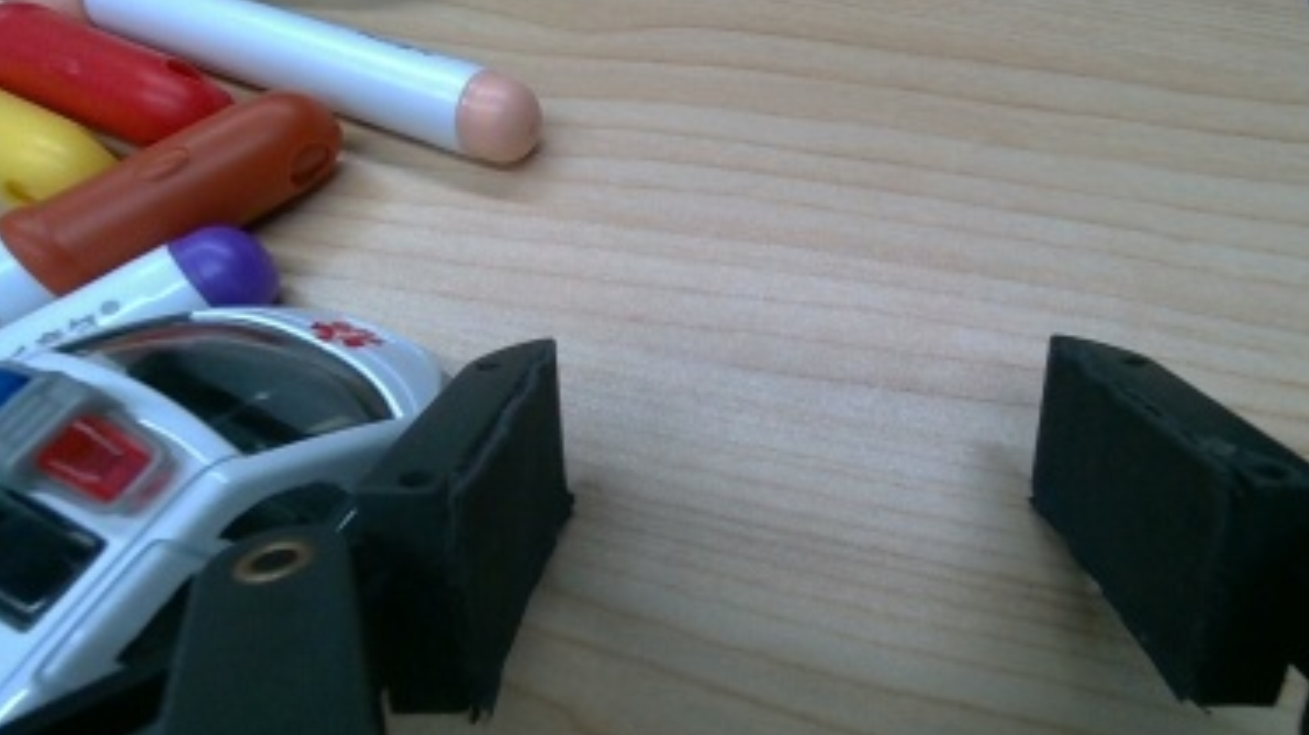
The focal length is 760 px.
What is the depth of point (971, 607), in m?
0.10
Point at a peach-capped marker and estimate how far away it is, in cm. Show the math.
Position in the image: (411, 92)
Opposite edges: (251, 80), (274, 7)
Size in the image = √((274 - 251)² + (80 - 7)²) = 77 px
True size ≈ 1.4 cm
Distance from the camera = focal length · true size / size in the image = 760 · 1.4 / 77 = 13.8 cm
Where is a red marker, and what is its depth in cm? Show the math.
Position in the image: (110, 82)
Opposite edges: (84, 124), (117, 39)
Size in the image = √((117 - 84)² + (124 - 39)²) = 91 px
True size ≈ 1.6 cm
Distance from the camera = focal length · true size / size in the image = 760 · 1.6 / 91 = 13.4 cm
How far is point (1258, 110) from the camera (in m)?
0.15
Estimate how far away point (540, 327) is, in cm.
12.1
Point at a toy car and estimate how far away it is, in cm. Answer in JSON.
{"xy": [197, 411], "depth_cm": 8.4}
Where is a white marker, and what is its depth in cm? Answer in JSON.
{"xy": [211, 271], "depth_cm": 10.9}
